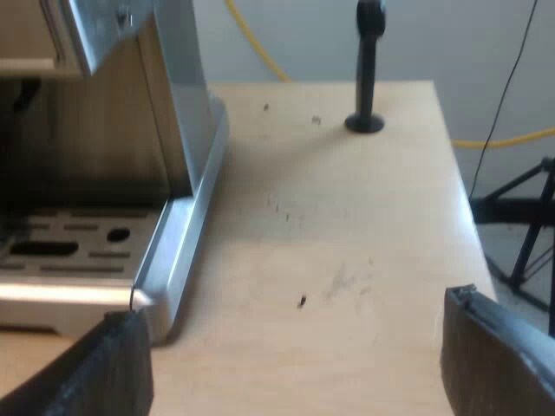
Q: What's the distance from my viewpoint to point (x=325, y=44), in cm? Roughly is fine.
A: Looks like 111 cm.
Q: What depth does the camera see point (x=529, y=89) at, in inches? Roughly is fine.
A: Approximately 44 in.
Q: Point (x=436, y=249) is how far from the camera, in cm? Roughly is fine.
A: Approximately 49 cm.
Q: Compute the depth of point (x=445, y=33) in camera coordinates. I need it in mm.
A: Approximately 1057 mm.
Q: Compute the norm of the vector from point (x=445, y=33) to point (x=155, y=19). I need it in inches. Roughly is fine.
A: roughly 32 in
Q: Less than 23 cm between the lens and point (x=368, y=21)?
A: nope
